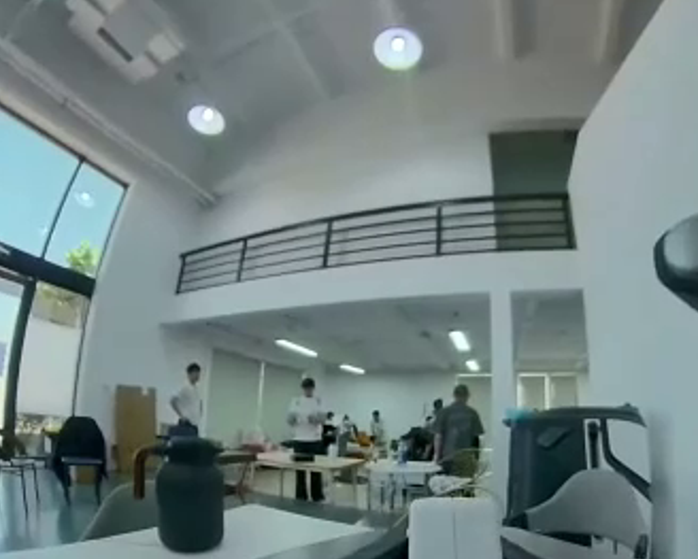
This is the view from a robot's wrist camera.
(1) Estimate how far from the lens the point at (152, 300) is. Report lengths in meters. Answer in JSON.
Solution: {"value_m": 5.29}
(2) the depth at the point at (564, 205) (meters)? Answer in JSON.
Solution: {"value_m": 3.45}
(3) Determine whether the point at (335, 105) is positioned at a distance of less than 10 m from the camera. Answer in JSON.
Solution: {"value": true}
(4) What is the direct line distance between the point at (196, 530) and the point at (275, 296) (meters)? Answer in JSON.
Solution: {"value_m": 4.09}
(5) Estimate the true distance between the point at (564, 205) and the point at (335, 105). Report lengths in meters. Answer in JSON.
Solution: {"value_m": 4.13}
(6) dist the point at (139, 368) to the point at (326, 230) (meters)? Answer in JSON.
Solution: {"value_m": 3.62}
(7) Which is nearer in depth, the point at (275, 296) or the point at (196, 530)? Answer in JSON.
Solution: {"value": "point at (196, 530)"}
